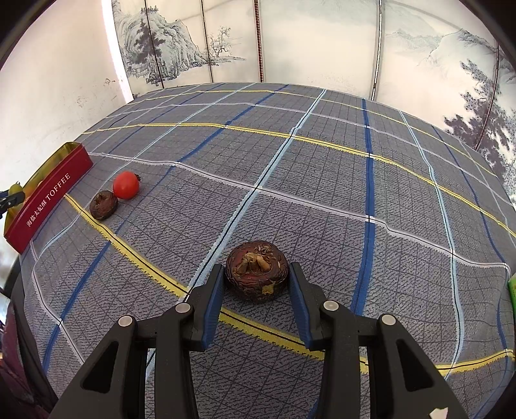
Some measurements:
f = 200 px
Is the width of the brown chestnut above 60 mm?
1) No
2) Yes
1

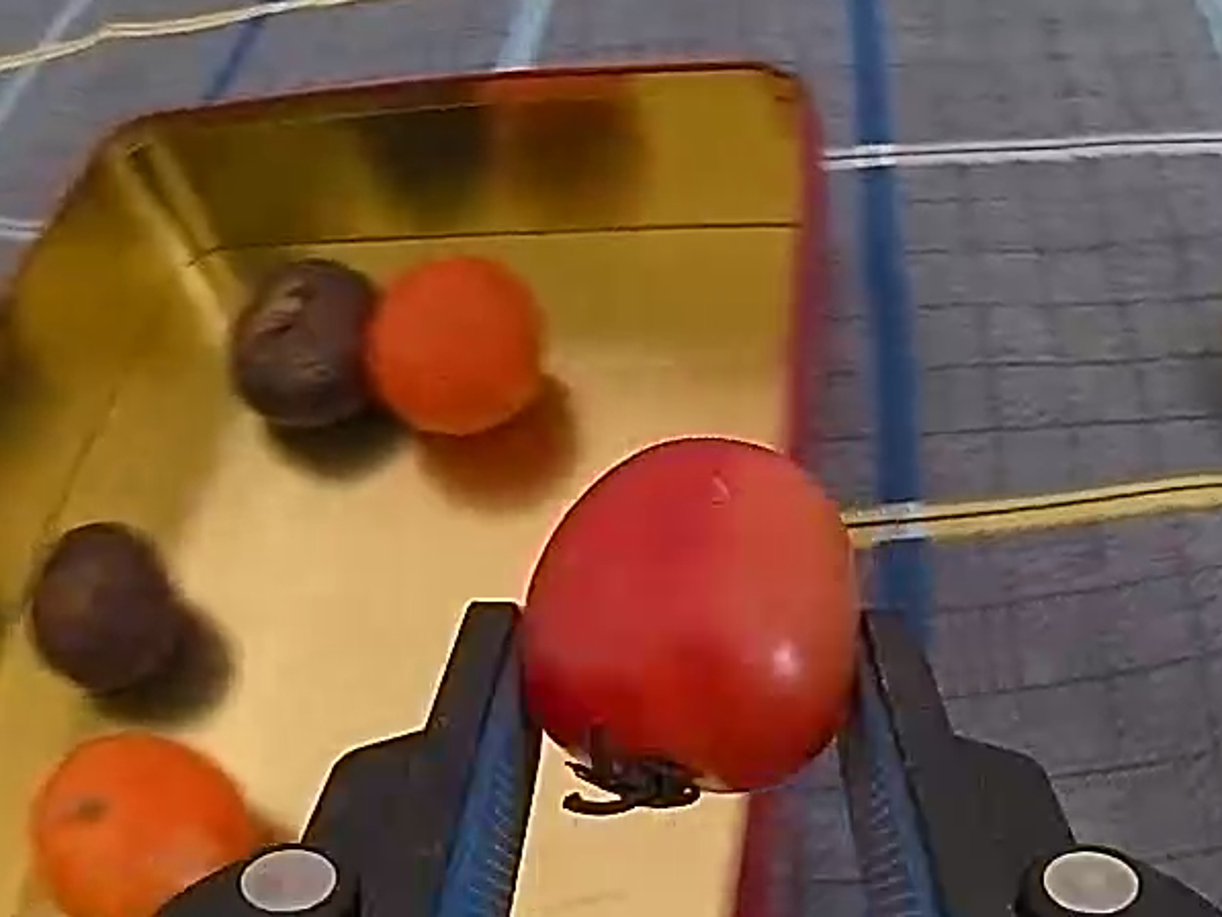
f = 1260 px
Is the width of the red tomato above 70 mm?
1) Yes
2) No
2

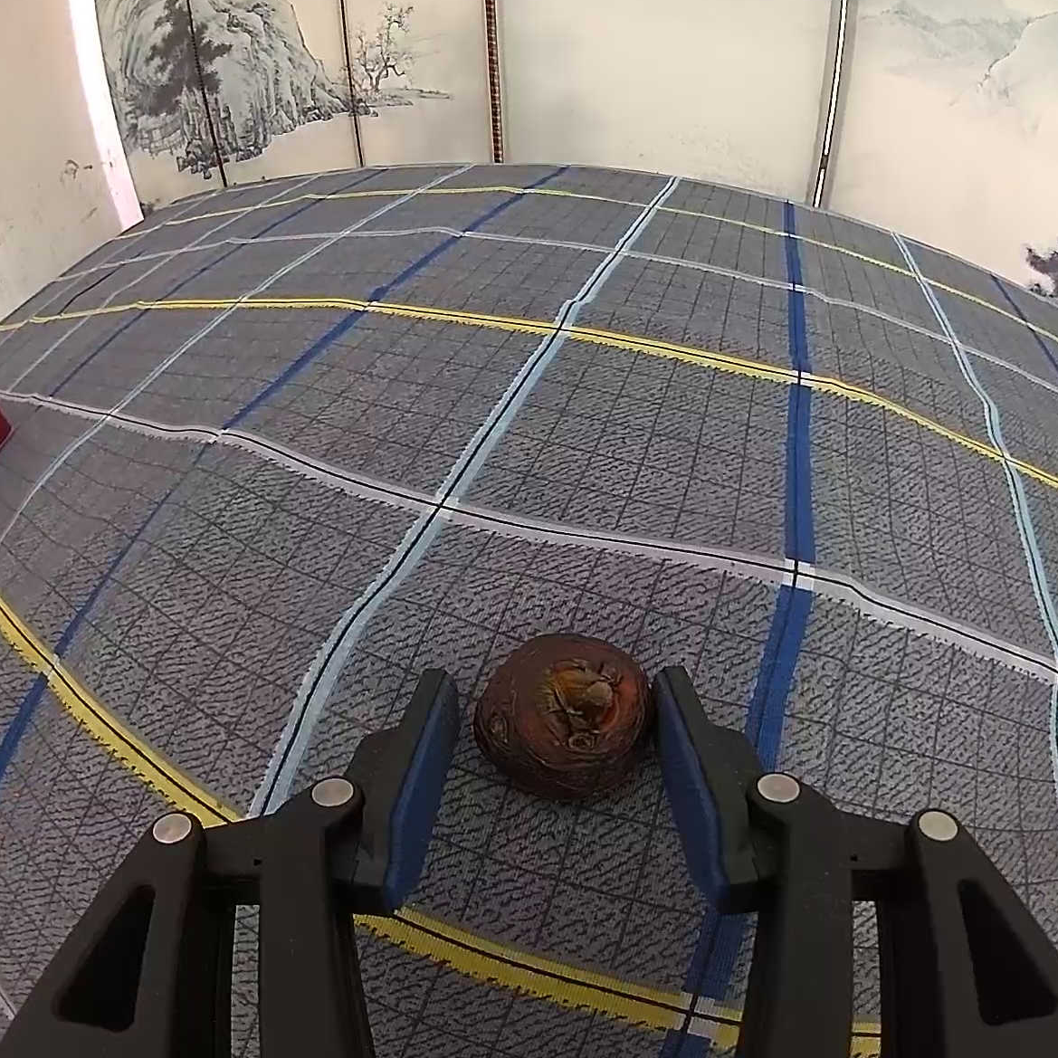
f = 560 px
Is the width of the brown wrinkled fruit above 20 mm?
1) No
2) Yes
2

